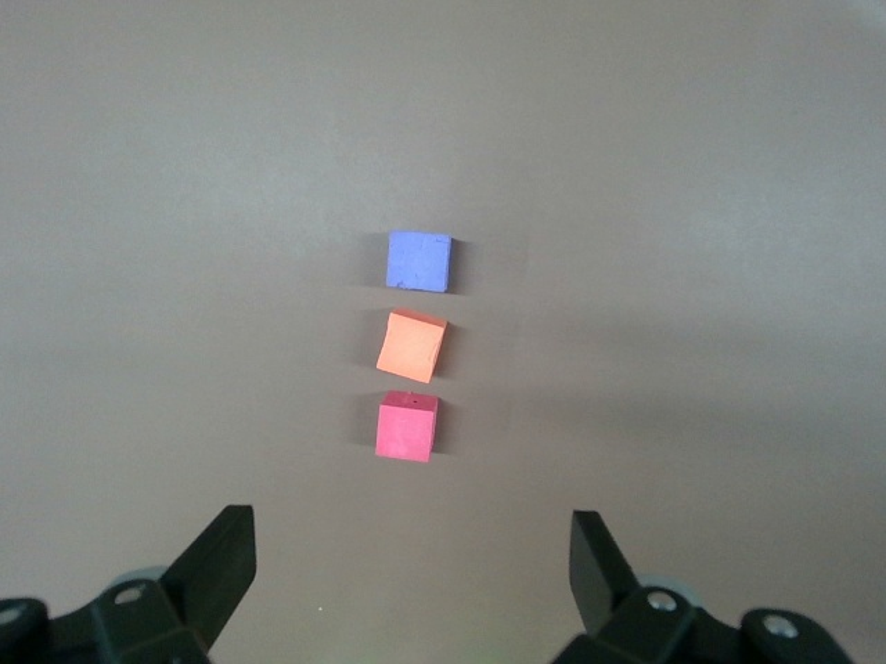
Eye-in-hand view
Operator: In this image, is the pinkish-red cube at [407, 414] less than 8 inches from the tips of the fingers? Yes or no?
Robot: no
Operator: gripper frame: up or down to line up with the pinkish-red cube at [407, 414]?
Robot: down
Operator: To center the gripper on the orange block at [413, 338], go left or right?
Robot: left
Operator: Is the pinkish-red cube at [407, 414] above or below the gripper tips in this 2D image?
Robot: above
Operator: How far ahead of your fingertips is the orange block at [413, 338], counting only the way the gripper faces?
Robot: 41.7 centimetres
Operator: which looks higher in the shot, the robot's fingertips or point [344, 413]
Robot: point [344, 413]
